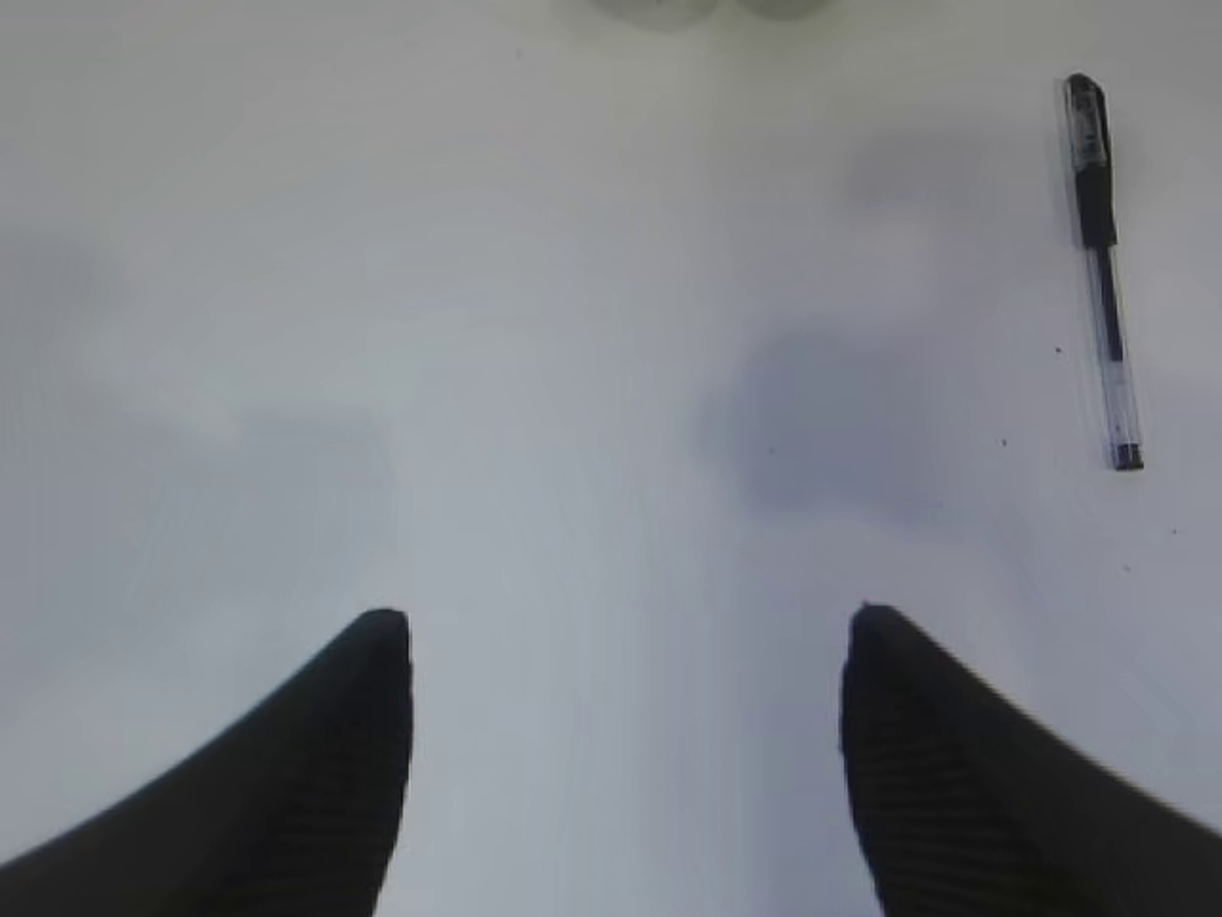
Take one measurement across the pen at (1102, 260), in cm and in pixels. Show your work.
Physical size ≈ 15.1 cm
Opposite edges: (1083, 76), (1124, 471)
Apparent size = √((1124 − 1083)² + (471 − 76)²) = 397 px
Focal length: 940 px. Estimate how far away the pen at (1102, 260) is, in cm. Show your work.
Distance = focal length × physical size ÷ apparent size = 940 × 15.1 ÷ 397 = 35.8 cm
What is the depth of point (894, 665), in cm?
10.0
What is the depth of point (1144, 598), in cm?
32.6
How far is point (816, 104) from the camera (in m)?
0.36
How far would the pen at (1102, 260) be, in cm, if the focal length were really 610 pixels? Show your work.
Distance = focal length × physical size ÷ apparent size = 610 × 15.1 ÷ 397 = 23.2 cm
